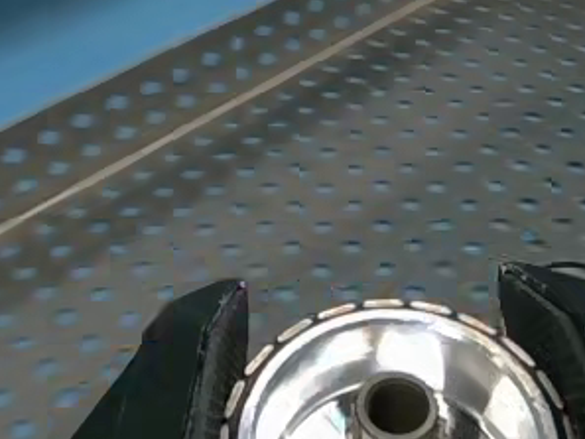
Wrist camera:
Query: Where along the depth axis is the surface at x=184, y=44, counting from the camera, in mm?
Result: 320 mm
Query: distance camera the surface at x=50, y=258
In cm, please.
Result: 27.3 cm
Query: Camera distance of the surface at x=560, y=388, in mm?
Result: 83 mm
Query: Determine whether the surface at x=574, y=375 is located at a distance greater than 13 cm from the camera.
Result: no
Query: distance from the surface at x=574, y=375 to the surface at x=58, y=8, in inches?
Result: 15.7 in
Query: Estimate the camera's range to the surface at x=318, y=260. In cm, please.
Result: 26.6 cm
